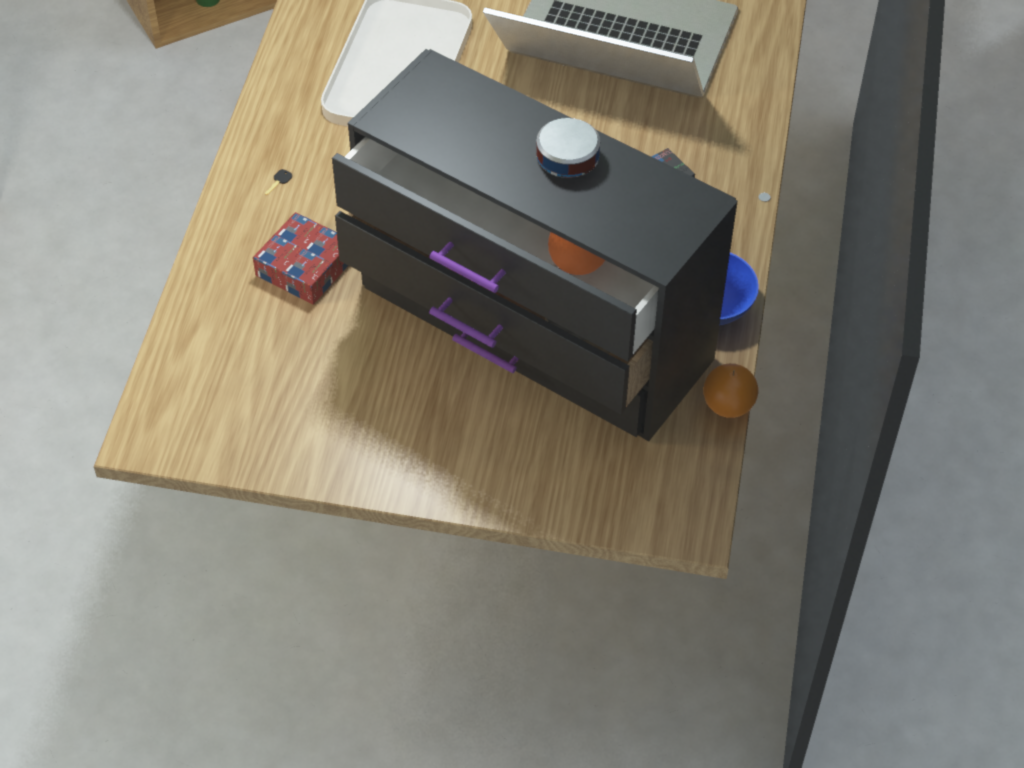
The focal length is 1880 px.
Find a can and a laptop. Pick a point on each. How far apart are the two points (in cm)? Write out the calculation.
Can: at (568, 147), depth ≈ 249.2 cm
Laptop: at (627, 22), depth ≈ 317.5 cm
Gap across the image ≈ 32.1 cm
Depth gap = 317.5 - 249.2 = 68.3 cm
Distance = √(gap across the image² + depth gap²) = √(32.1² + 68.3²) = 75.5 cm
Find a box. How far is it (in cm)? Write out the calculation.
Pixel: (300, 258)
Edge pixels: (274, 234), (330, 285)
Size in pixels = √((330 - 274)² + (285 - 234)²) = 76 px
Actual size ≈ 11.8 cm
Depth = focal length · actual size / size in pixels = 1880 · 11.8 / 76 = 291.9 cm
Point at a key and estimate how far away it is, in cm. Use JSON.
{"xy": [280, 179], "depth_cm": 296.3}
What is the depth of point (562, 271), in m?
2.421
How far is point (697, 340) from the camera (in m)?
2.630
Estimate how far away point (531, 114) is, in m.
2.578
